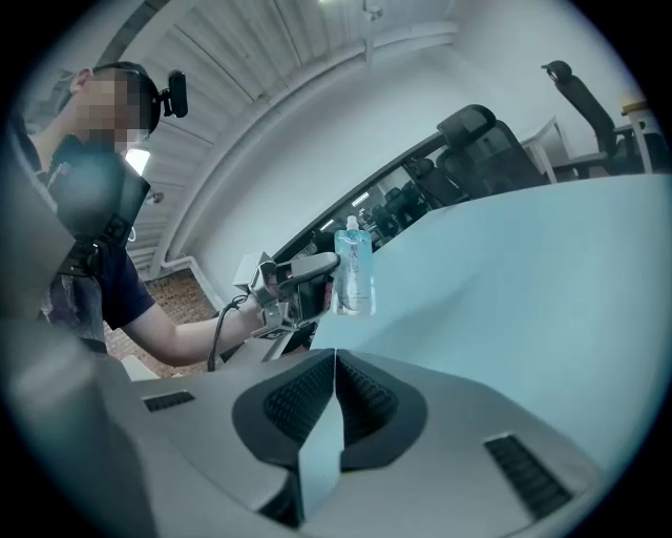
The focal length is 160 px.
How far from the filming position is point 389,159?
1.655 meters

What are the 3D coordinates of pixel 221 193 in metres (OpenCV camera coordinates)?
(-1.735, -1.097, 1.965)

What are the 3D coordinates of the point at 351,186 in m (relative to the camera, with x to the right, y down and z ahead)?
(0.187, -0.967, 1.794)

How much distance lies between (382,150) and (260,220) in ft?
5.945

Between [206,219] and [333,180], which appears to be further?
[206,219]

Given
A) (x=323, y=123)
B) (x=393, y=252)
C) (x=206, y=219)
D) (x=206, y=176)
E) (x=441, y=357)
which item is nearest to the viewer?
(x=441, y=357)

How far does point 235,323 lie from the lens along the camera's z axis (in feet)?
0.900

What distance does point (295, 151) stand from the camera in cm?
174.5

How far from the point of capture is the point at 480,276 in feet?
0.698

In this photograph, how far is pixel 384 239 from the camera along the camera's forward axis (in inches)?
86.92

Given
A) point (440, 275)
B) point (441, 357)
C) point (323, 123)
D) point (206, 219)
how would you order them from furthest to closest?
point (206, 219), point (323, 123), point (440, 275), point (441, 357)

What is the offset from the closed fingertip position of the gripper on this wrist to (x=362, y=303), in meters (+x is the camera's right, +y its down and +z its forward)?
(0.047, 0.002, 0.123)

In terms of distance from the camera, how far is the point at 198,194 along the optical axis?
1.468 m

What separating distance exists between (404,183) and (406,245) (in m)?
1.831

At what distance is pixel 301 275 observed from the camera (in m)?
0.227

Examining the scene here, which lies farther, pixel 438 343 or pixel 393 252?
pixel 393 252

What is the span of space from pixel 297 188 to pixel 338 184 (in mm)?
522

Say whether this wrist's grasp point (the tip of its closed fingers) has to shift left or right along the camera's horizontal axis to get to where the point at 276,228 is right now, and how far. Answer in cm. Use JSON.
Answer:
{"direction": "left", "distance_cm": 78.3}

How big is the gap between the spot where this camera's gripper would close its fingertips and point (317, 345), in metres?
0.361

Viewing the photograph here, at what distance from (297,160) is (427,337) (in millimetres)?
2233

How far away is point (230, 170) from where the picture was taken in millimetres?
1429

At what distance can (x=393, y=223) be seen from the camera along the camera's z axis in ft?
7.035

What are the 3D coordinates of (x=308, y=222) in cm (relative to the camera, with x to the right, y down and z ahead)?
(-35.0, -56.1, 195.5)

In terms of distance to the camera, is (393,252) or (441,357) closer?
(441,357)

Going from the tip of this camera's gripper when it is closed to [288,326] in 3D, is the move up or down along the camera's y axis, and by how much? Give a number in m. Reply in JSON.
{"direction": "down", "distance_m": 0.040}

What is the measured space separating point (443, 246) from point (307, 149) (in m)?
2.054

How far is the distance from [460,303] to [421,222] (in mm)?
768
